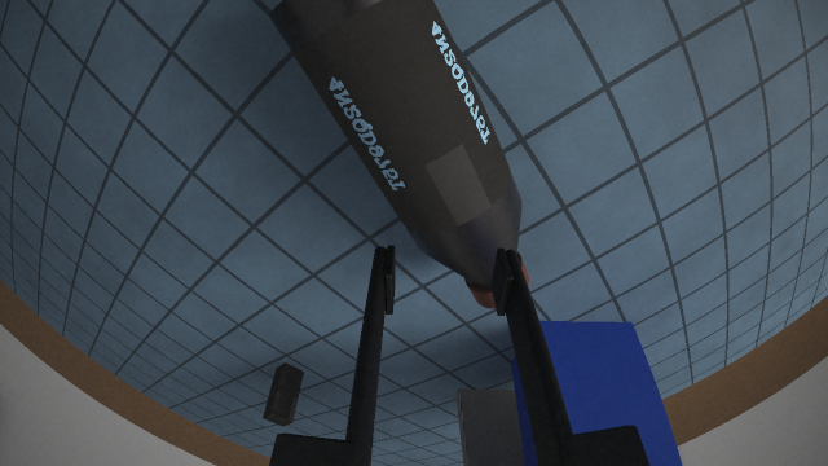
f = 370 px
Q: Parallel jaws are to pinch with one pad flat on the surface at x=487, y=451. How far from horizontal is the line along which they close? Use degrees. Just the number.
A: 16
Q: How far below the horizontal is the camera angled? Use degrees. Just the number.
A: 52
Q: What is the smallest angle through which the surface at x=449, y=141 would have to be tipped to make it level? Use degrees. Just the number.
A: 25
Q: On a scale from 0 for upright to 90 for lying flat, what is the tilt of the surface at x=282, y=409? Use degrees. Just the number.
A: 1
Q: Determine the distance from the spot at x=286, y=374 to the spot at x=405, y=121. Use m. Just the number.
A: 0.252
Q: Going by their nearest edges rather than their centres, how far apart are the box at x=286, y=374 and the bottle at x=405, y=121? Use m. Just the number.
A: 0.185
